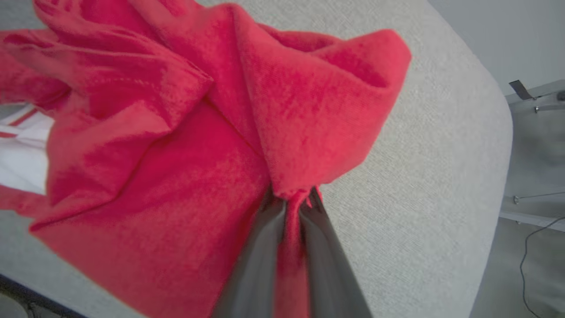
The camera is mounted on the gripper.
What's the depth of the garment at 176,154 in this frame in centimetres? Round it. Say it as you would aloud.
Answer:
eleven centimetres
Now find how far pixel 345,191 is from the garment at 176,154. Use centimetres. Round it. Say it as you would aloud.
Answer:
fourteen centimetres
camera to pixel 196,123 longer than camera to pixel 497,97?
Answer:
no
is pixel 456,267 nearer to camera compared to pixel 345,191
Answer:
no
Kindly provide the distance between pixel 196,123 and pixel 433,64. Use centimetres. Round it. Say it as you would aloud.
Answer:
twenty-nine centimetres
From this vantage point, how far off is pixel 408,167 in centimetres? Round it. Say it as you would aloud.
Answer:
twenty-two centimetres
